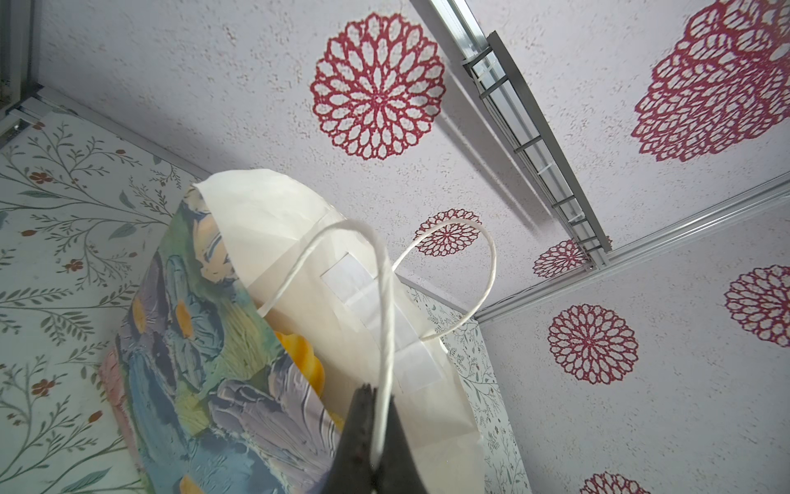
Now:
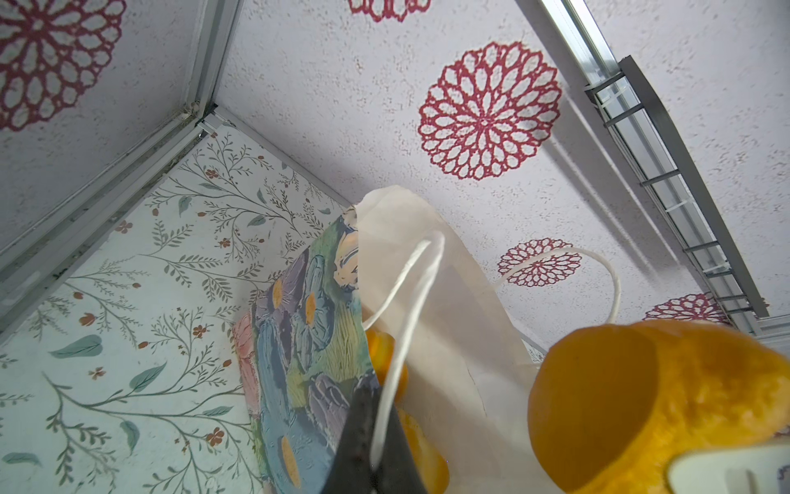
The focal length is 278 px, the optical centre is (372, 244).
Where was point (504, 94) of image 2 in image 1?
[393, 69]
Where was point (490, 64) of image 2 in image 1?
[375, 37]
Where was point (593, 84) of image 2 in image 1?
[468, 58]
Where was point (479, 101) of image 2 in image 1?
[370, 77]
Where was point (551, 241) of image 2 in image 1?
[455, 211]
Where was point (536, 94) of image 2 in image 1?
[422, 69]
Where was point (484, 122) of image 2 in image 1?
[378, 100]
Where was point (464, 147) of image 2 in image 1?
[364, 126]
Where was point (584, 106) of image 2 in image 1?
[465, 81]
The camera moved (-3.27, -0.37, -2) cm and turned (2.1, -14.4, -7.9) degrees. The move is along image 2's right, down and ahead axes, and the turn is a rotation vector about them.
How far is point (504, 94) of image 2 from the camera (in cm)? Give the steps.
Same point in image 1: (393, 69)
Lens distortion: small, but non-square pixels can throw off triangulation
Depth by eye ≈ 41.4 cm
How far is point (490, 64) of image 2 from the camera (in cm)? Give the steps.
Same point in image 1: (375, 37)
Lens distortion: small, but non-square pixels can throw off triangulation
Depth by eye ≈ 39.0 cm
